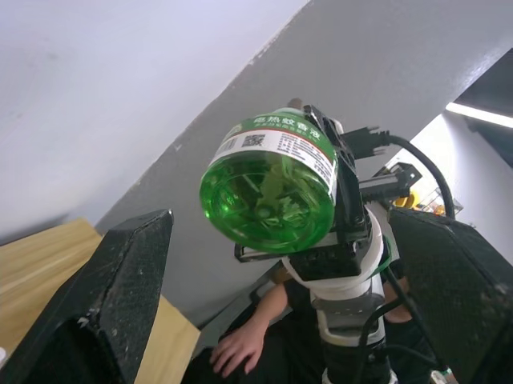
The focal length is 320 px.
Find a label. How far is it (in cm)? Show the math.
Position in the image: (284, 134)
Opposite edges: (229, 132), (336, 166)
Span in pixels = sqrt((336 - 229)**2 + (166 - 132)**2) = 112 px
Physical span ~ 4.7 cm
Distance from the camera = focal length * physical span / span in pixels = 320 * 4.7 / 112 = 13.4 cm
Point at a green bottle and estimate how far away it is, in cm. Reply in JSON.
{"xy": [268, 190], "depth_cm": 12.4}
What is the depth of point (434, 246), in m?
0.082
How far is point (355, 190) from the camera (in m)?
0.173
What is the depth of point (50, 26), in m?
0.212
